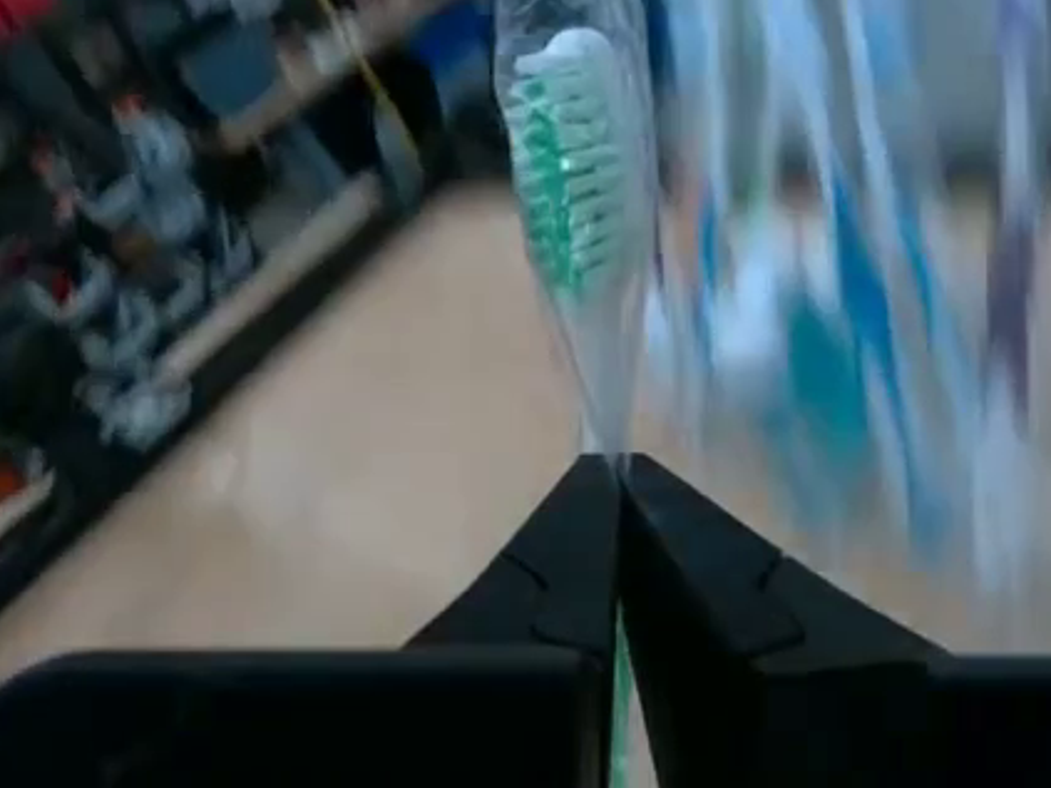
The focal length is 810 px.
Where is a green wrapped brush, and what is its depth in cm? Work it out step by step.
Pixel: (570, 170)
Opposite edges: (516, 187), (657, 155)
Apparent size = sqrt((657 - 516)^2 + (187 - 155)^2) = 145 px
Real size: about 2.0 cm
Depth = focal length * real size / apparent size = 810 * 2.0 / 145 = 11.2 cm
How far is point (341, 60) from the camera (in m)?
2.266
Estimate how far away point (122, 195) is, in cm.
201.0
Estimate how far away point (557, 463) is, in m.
0.397
